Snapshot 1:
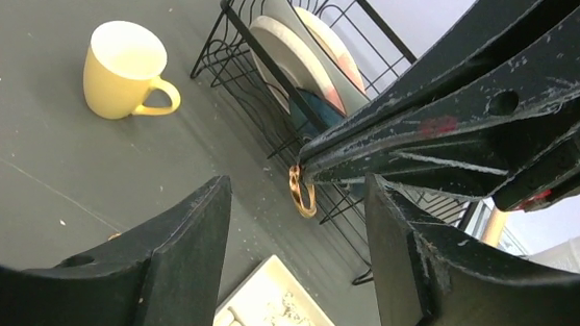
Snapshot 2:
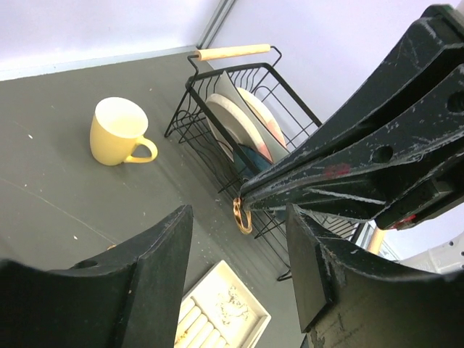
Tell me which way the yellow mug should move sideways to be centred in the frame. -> Right.
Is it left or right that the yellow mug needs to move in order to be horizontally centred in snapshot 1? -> Right.
